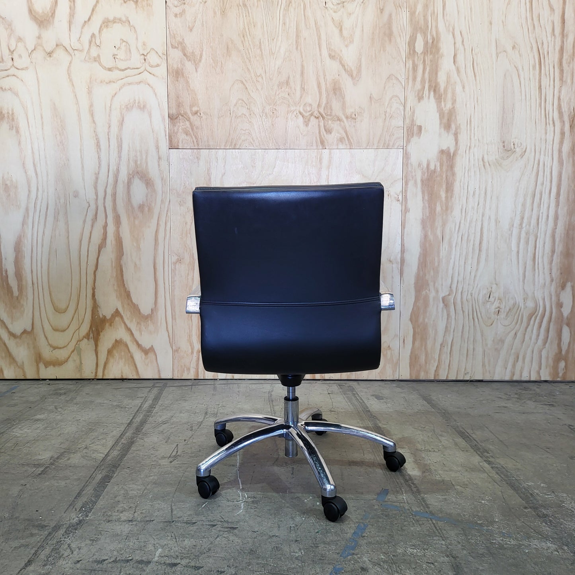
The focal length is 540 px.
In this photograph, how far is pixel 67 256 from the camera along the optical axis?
279 cm

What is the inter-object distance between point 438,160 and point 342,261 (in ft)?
4.94

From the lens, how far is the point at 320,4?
263 cm

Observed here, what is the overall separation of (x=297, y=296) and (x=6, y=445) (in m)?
1.34

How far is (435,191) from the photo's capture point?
2.75 m

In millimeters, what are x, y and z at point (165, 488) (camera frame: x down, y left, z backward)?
(637, 387, -1705)

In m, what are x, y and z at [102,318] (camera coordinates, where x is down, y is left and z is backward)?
(0.16, 0.98, -2.82)

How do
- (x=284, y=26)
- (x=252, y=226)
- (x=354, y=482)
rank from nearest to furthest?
(x=252, y=226) < (x=354, y=482) < (x=284, y=26)

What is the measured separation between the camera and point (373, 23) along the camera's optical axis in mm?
2645

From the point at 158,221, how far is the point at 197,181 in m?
0.29

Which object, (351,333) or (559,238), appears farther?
(559,238)

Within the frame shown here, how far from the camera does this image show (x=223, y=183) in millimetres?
2730

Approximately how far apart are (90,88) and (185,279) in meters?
1.07

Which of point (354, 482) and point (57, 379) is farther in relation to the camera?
point (57, 379)

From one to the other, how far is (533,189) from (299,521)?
6.83ft

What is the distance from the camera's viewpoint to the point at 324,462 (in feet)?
5.17

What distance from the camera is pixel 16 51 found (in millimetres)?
2668

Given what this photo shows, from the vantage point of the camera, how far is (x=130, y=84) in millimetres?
2691

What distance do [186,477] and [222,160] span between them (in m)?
1.59

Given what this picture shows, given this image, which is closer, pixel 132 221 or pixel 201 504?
pixel 201 504

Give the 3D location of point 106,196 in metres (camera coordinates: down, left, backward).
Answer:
(-0.47, 0.93, -2.75)

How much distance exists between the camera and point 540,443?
80.9 inches

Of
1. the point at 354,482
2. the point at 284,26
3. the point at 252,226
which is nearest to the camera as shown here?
the point at 252,226
